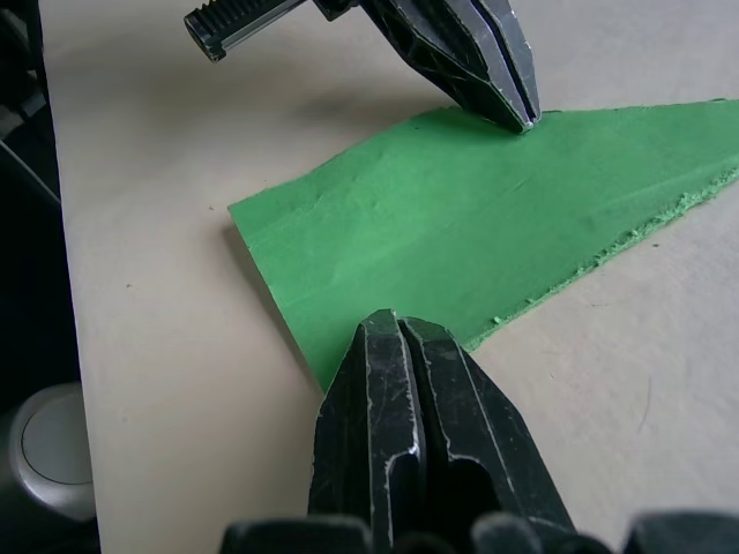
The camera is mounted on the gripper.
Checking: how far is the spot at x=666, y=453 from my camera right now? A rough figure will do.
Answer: I'd estimate 86 mm.
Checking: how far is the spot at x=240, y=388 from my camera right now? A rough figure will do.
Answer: I'd estimate 112 mm.
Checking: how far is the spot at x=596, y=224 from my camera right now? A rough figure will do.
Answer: I'd estimate 110 mm.
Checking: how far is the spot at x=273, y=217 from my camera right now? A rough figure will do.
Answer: I'd estimate 134 mm.
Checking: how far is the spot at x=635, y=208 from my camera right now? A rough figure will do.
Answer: I'd estimate 110 mm.
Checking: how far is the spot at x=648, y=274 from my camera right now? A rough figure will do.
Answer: I'd estimate 103 mm.
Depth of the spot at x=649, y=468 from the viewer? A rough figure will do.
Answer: I'd say 85 mm.
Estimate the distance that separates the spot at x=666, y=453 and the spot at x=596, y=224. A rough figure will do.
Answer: My estimate is 52 mm.
